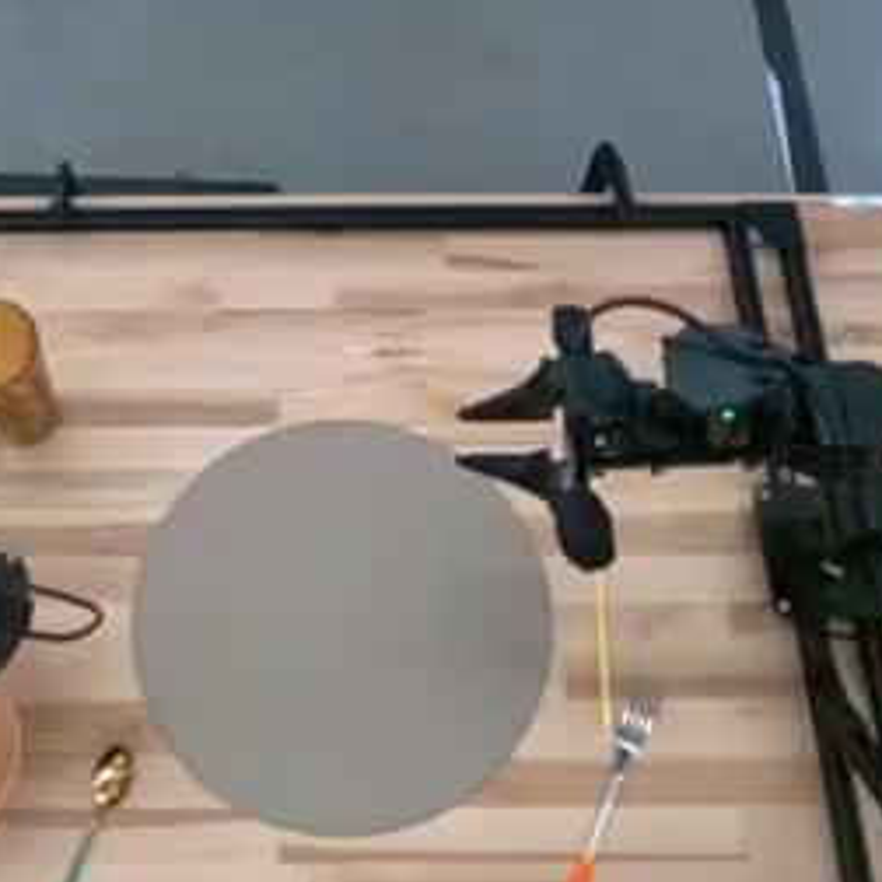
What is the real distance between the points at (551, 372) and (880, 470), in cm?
29.6
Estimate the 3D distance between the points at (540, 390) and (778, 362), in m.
0.173
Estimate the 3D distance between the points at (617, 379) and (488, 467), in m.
0.116
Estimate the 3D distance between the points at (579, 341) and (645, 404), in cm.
7.0
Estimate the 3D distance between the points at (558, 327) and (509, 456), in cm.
10.3
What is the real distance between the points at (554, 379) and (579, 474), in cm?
7.2
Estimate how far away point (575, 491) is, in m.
0.758
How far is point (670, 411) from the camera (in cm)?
76.9
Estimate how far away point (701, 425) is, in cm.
72.7
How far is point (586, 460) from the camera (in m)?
0.790
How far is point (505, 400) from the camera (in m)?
0.825
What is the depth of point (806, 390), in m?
0.752
